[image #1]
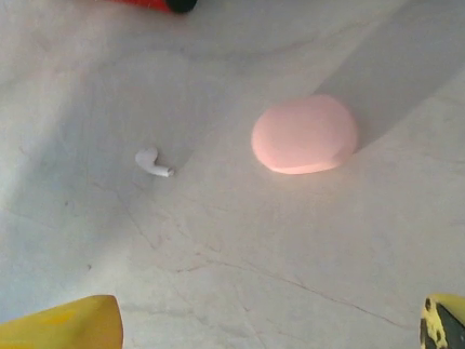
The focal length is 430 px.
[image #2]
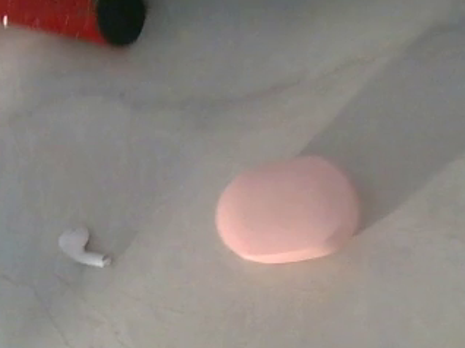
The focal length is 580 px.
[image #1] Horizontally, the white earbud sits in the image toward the left.
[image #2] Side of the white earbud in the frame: left.
